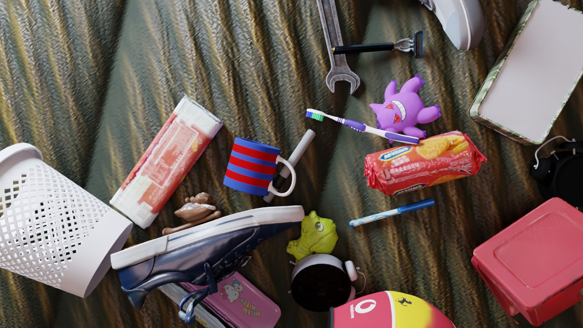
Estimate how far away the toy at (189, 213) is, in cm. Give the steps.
Opposite edges: (162, 232), (220, 211)
Actual span ~ 10.3 cm
Apparent span = sqrt((220 - 162)**2 + (232 - 211)**2) = 62 px
Focal length ~ 420 px
Depth = focal length * actual span / apparent span = 420 * 10.3 / 62 = 69.8 cm
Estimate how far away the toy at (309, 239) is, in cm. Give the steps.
Opposite edges: (325, 218), (297, 262)
Actual span ~ 8.6 cm
Apparent span = sqrt((325 - 297)**2 + (262 - 218)**2) = 52 px
Depth = focal length * actual span / apparent span = 420 * 8.6 / 52 = 69.5 cm
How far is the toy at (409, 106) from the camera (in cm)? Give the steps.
Opposite edges: (390, 81), (423, 138)
Actual span ~ 10.2 cm
Apparent span = sqrt((423 - 390)**2 + (138 - 81)**2) = 66 px
Depth = focal length * actual span / apparent span = 420 * 10.2 / 66 = 64.9 cm
